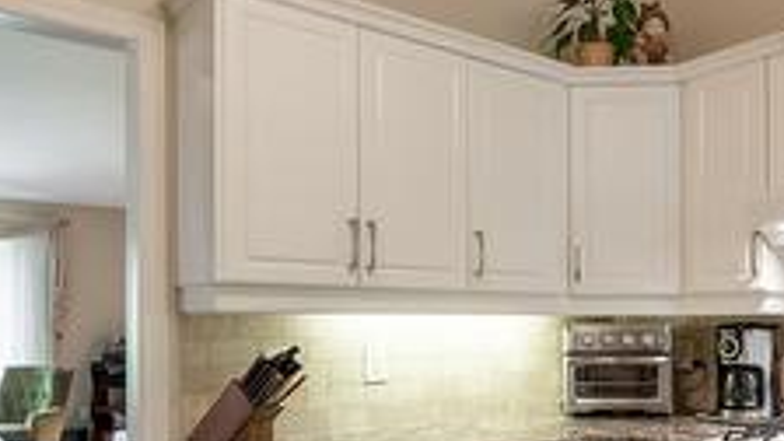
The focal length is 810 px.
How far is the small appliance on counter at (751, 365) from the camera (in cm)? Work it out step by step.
Edges: (746, 323), (746, 416)
True size ~ 34.7 cm
Apparent size = 416 - 323 = 93 px
Distance = focal length * true size / apparent size = 810 * 34.7 / 93 = 302.2 cm
